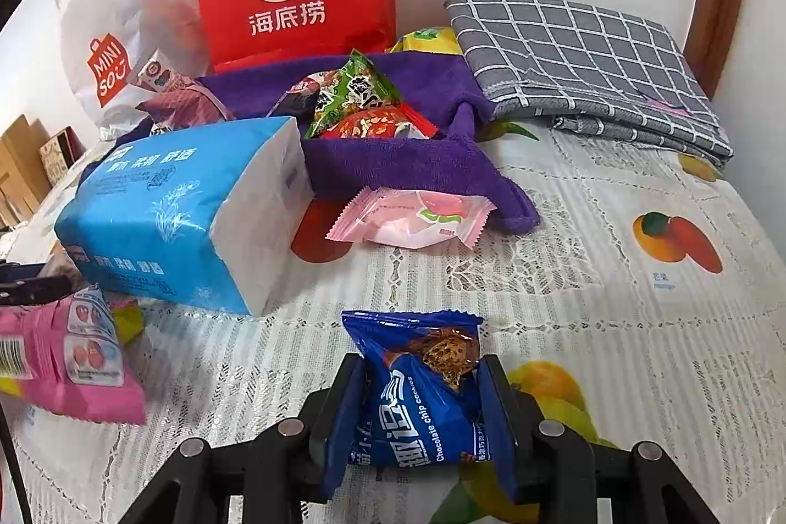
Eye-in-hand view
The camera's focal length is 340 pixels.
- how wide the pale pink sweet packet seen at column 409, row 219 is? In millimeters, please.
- It's about 25 millimeters across.
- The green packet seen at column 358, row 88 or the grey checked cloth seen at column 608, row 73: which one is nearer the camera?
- The green packet, it seems.
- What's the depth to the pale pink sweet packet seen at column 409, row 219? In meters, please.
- 0.144 meters or so.
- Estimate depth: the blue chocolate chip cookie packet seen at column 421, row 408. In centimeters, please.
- 9.9 centimeters.
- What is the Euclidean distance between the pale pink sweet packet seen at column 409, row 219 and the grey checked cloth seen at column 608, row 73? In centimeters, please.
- Straight line: 33.1 centimeters.
